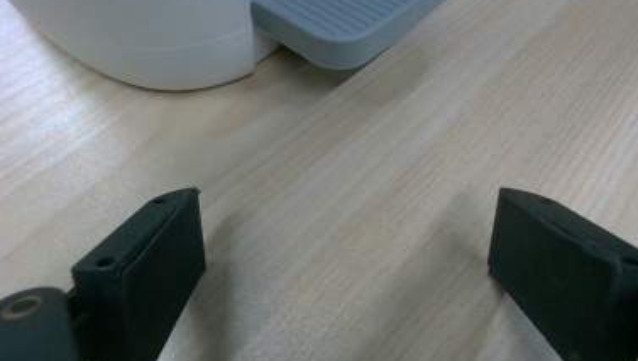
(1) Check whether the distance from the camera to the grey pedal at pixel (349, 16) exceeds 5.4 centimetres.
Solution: Yes
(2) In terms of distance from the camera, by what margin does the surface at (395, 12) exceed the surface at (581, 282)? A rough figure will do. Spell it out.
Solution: Five centimetres
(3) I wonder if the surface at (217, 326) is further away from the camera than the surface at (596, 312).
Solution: Yes
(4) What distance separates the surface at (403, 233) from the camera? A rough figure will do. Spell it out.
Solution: Eleven centimetres
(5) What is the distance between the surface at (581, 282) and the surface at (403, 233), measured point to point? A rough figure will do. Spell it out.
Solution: Five centimetres
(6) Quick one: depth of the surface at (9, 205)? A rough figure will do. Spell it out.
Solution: Eleven centimetres
